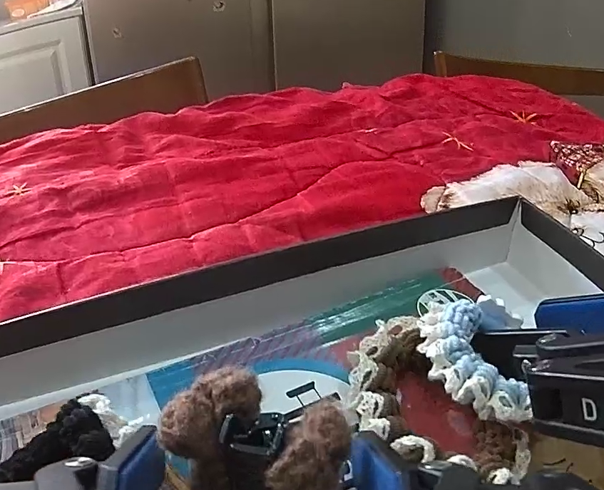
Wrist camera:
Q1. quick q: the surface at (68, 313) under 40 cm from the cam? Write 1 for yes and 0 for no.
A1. 1

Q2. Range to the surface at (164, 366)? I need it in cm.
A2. Depth: 20.2 cm.

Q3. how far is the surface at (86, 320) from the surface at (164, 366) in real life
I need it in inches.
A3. Around 1.4 in, point to point.

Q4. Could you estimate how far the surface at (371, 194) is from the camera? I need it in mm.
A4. Estimated at 338 mm.

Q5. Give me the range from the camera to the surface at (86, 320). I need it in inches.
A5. 7.5 in from the camera.

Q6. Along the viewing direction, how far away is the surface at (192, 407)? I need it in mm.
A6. Its depth is about 135 mm.

